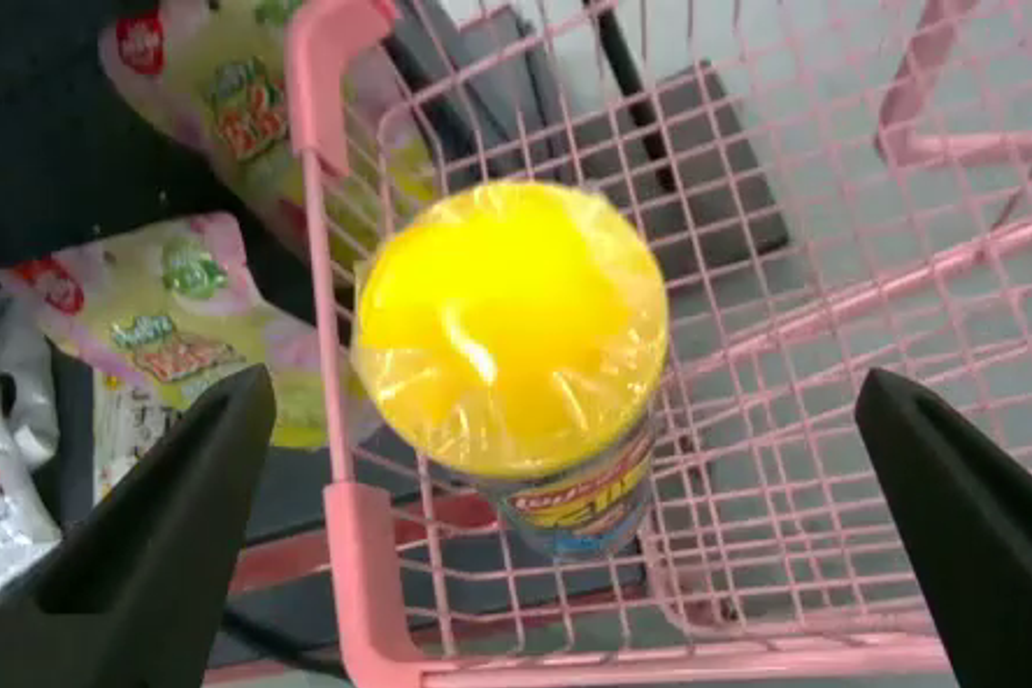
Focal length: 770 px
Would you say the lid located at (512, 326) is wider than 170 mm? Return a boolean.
False
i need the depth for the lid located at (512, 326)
6.6 in
